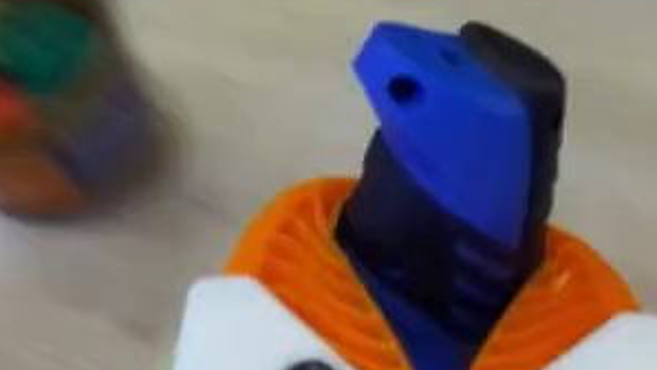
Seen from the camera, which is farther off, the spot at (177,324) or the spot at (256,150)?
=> spot at (256,150)
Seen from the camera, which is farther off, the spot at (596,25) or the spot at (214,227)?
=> spot at (596,25)
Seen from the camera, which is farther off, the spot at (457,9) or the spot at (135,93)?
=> spot at (457,9)
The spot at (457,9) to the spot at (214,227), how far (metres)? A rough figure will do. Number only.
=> 0.27
